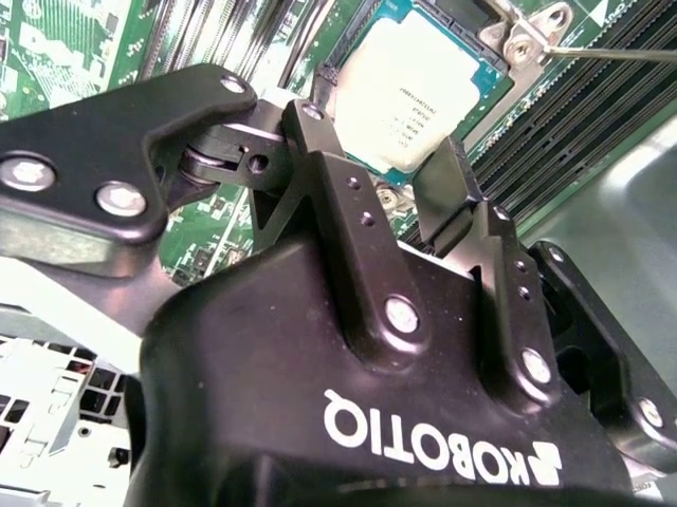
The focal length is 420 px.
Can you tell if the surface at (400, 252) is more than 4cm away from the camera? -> Yes
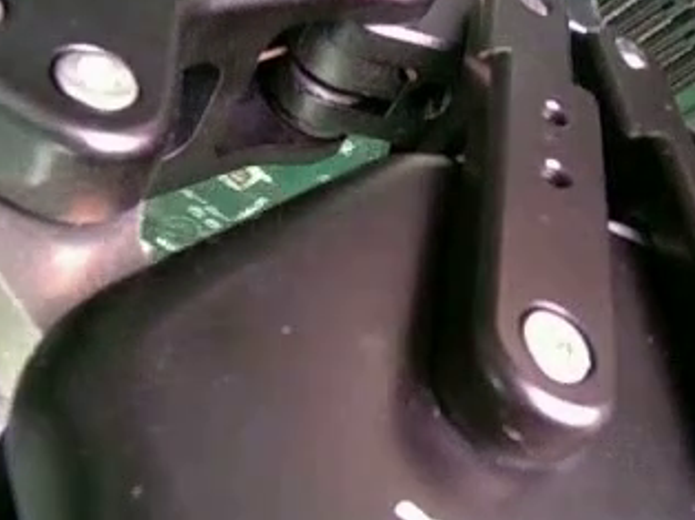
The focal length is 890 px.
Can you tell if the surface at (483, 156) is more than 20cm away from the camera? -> No
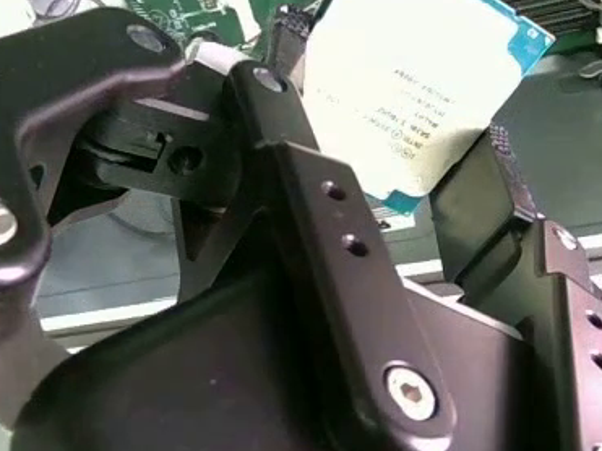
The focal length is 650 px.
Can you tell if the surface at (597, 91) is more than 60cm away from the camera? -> No
